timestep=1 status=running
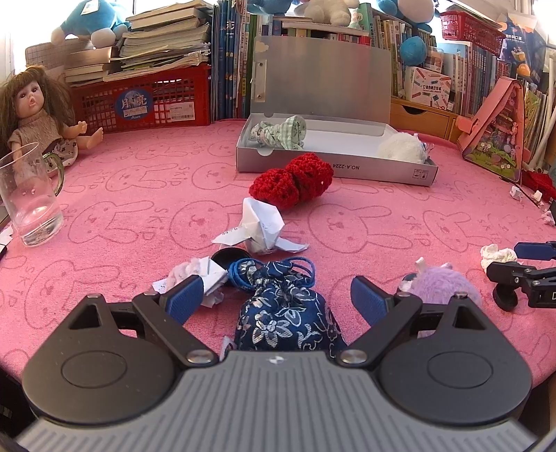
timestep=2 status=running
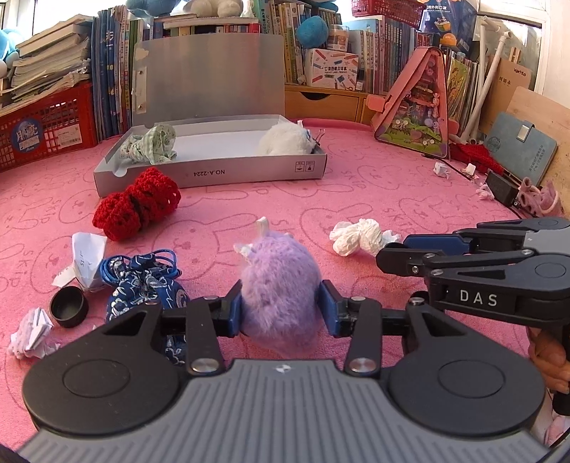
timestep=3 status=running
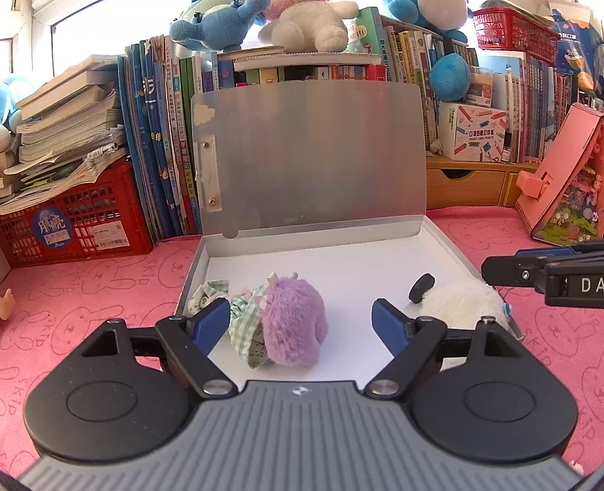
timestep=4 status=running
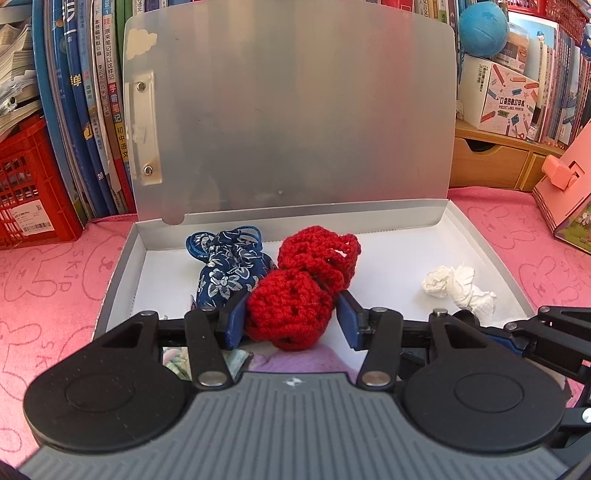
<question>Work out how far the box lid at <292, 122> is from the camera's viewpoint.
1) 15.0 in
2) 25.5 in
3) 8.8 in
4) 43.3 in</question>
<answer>3</answer>
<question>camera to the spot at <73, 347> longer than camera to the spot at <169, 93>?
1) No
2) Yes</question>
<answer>1</answer>
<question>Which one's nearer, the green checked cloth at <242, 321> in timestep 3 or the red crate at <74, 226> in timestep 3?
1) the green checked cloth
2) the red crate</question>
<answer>1</answer>
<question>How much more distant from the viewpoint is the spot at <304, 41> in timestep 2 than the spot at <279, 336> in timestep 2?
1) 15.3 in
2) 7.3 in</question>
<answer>1</answer>
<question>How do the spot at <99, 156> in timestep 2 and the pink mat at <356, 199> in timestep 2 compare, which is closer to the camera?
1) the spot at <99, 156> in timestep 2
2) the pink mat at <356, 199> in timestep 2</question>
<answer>2</answer>
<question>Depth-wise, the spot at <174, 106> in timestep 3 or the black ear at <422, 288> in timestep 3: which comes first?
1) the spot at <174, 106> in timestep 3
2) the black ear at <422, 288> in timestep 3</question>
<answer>2</answer>
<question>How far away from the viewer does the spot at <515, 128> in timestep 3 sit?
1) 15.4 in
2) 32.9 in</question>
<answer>1</answer>
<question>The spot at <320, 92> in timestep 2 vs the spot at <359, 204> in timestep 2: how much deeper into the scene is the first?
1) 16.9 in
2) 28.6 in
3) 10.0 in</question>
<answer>3</answer>
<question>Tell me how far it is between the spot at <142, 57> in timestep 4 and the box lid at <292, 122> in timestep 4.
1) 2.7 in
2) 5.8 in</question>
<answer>2</answer>
